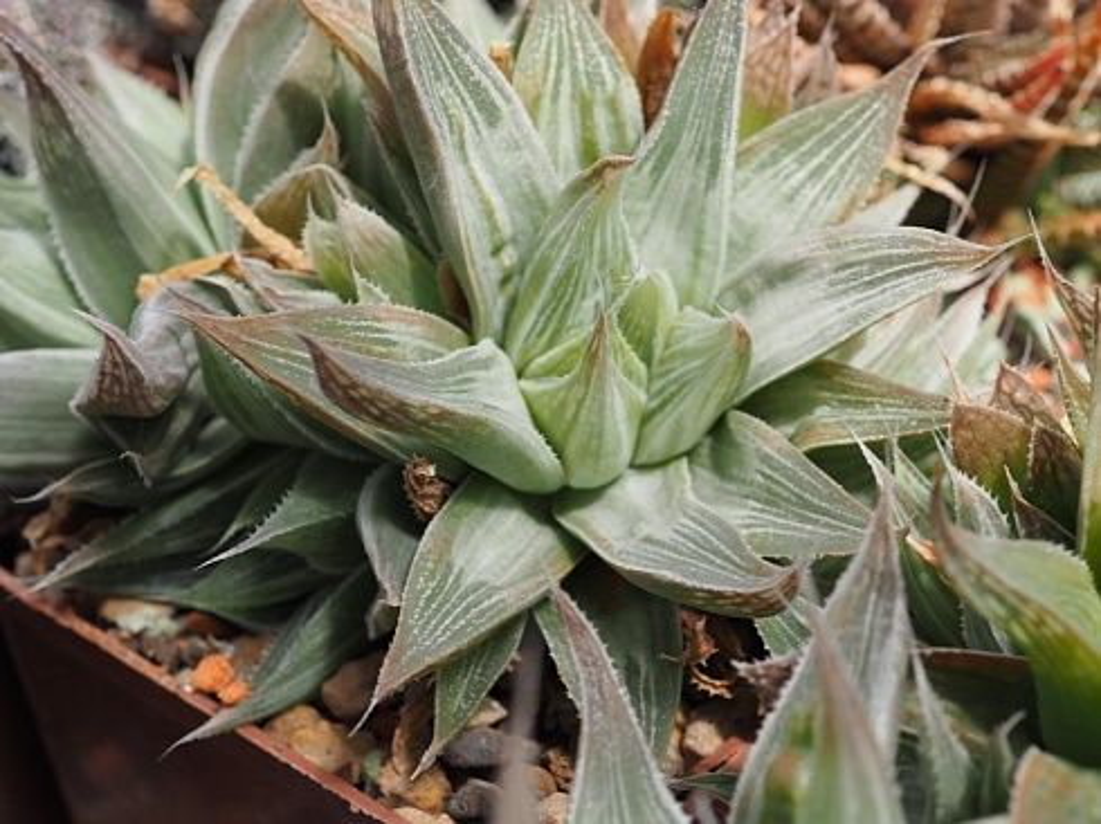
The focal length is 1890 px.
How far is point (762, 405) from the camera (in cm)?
20.5
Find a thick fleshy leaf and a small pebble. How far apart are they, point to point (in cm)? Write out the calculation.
Thick fleshy leaf: pixel (839, 288), depth ≈ 19.5 cm
Small pebble: pixel (488, 748), depth ≈ 20.0 cm
Offset across the image ≈ 6.0 cm
Depth offset = 20.0 - 19.5 = 0.5 cm
Straight-line distance = √(offset across the image² + depth offset²) = √(6.0² + 0.5²) = 6.0 cm
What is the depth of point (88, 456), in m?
0.217
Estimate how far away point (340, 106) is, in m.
0.224
